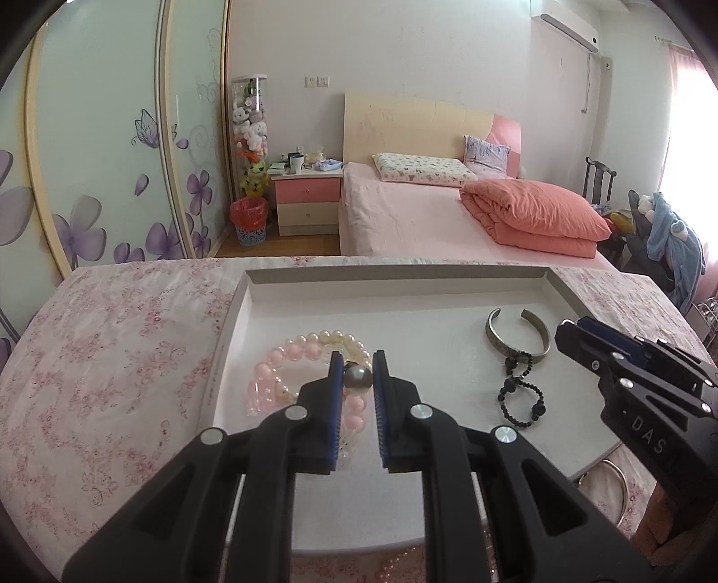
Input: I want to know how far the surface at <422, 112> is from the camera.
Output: 5.5 ft
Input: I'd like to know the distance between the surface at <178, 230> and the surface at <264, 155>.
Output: 2.8 ft
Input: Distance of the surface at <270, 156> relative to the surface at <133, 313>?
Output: 6.5 ft
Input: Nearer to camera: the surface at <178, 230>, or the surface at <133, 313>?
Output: the surface at <133, 313>
